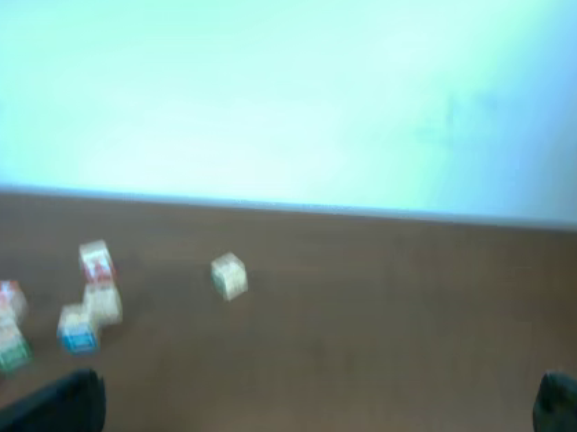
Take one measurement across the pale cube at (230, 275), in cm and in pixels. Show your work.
Physical size: about 4.0 cm
Edge pixels: (215, 283), (245, 268)
Size in the image = sqrt((245 - 215)^2 + (283 - 268)^2) = 34 px
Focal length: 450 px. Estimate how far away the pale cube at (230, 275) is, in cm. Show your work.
Distance = focal length * physical size / size in the image = 450 * 4.0 / 34 = 52.9 cm
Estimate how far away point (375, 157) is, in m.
0.64
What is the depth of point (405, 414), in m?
0.43
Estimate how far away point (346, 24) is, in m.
0.54
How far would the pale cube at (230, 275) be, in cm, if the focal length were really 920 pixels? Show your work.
Distance = focal length * physical size / size in the image = 920 * 4.0 / 34 = 108.2 cm
